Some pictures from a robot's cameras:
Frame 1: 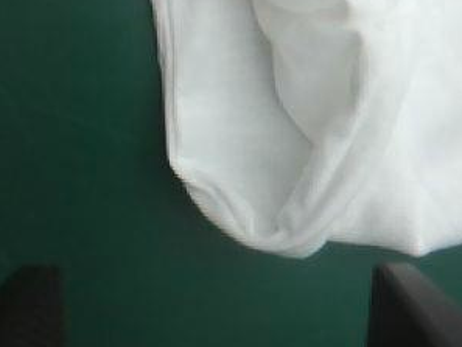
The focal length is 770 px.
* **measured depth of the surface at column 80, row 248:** 0.216 metres
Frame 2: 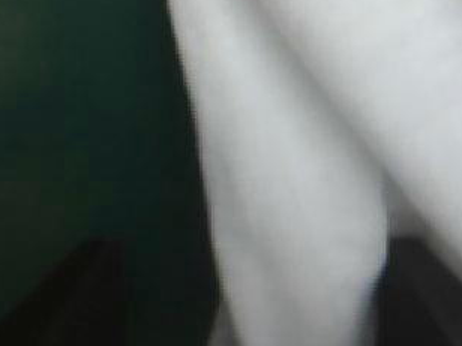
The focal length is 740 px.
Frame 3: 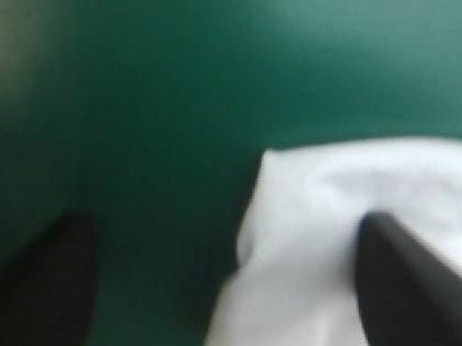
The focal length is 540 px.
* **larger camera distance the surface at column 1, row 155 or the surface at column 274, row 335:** the surface at column 274, row 335
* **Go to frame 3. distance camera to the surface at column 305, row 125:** 0.118 metres
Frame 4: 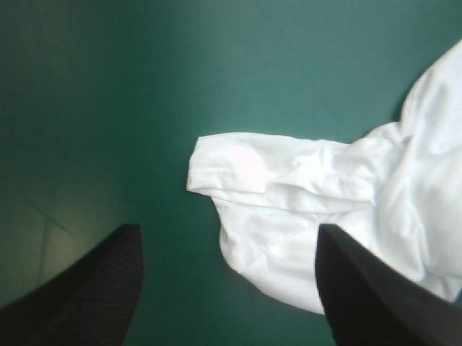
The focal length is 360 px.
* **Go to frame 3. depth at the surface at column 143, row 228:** 0.129 metres
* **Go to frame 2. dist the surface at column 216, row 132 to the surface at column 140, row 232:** 0.027 metres
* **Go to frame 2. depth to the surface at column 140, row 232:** 0.119 metres
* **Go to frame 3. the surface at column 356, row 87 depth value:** 0.114 metres
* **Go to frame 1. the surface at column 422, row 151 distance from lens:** 0.220 metres
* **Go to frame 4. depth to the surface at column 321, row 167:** 0.333 metres
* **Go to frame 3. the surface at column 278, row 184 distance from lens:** 0.122 metres
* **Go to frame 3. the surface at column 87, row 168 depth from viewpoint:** 0.120 metres
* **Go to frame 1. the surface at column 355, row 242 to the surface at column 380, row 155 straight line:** 0.028 metres
